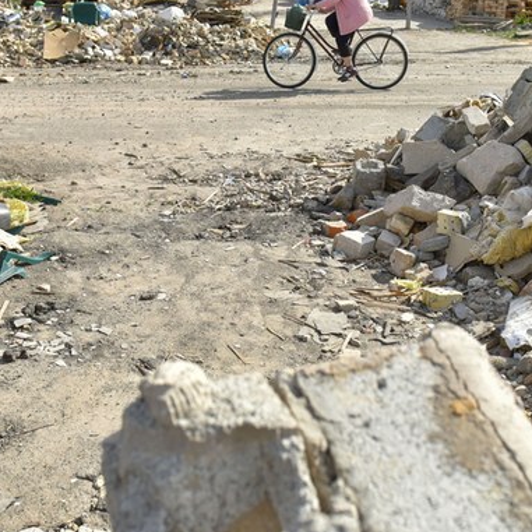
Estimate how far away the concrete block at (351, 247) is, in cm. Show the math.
Opposite edges: (332, 245), (374, 245)
Real size ≈ 28.0 cm
Apparent size = 374 - 332 = 42 px
Focal length ≈ 860 px
Distance from the camera = focal length · real size / apparent size = 860 · 28.0 / 42 = 573.3 cm
